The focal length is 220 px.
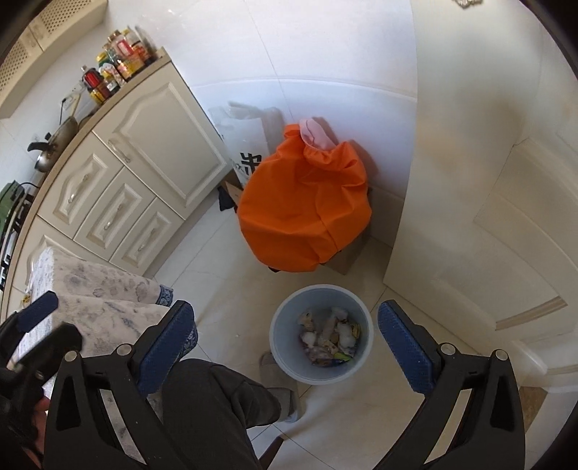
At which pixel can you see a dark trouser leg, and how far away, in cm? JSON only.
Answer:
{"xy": [213, 409], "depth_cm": 25.2}

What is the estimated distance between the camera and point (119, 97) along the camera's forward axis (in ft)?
1.75

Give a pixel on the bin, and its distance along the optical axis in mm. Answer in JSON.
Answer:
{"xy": [285, 347], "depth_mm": 546}

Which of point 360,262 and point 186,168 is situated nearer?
point 360,262

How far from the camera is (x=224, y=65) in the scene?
500mm

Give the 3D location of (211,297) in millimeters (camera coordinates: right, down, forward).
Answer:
(-315, 262, 920)

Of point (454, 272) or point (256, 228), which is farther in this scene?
point (256, 228)

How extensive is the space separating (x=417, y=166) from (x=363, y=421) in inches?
29.70

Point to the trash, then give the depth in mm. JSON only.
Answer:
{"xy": [331, 336], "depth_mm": 652}

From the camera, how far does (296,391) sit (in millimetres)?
629

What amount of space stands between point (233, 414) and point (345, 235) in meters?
0.42

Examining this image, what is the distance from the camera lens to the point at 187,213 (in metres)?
1.07

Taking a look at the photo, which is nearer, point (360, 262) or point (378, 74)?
point (378, 74)

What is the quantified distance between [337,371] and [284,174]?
0.55m

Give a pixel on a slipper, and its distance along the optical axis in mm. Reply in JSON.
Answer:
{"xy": [278, 383], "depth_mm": 649}

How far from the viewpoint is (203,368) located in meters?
0.31

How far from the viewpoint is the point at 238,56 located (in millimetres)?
440

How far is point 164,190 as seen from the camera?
910 millimetres

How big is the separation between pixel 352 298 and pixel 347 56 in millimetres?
513

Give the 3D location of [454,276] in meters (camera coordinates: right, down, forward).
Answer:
(0.362, 0.083, 0.367)

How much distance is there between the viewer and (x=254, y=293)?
2.856 ft
